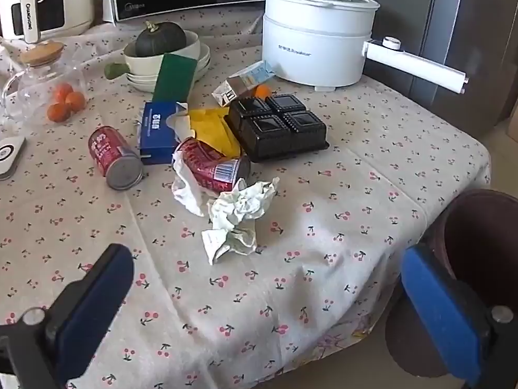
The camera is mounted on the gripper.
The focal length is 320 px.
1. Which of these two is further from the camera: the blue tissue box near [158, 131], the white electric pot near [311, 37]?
The white electric pot
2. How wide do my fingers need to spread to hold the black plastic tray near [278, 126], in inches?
4.5 in
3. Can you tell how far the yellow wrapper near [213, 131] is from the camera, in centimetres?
44.8 cm
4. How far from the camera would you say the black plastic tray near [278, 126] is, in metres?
0.399 m
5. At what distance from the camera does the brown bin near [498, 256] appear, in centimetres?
45.4 cm
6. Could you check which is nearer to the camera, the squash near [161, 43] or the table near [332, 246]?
The table
